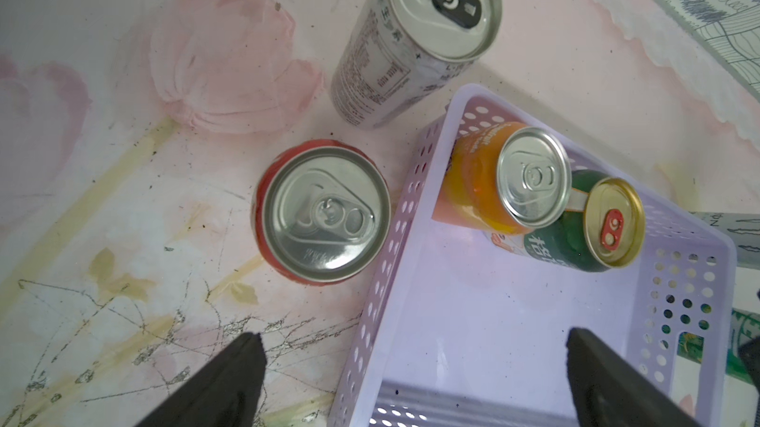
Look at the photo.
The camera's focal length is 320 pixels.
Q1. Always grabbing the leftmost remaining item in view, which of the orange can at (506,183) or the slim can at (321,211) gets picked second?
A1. the orange can

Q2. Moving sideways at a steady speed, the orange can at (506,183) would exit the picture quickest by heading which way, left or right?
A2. right

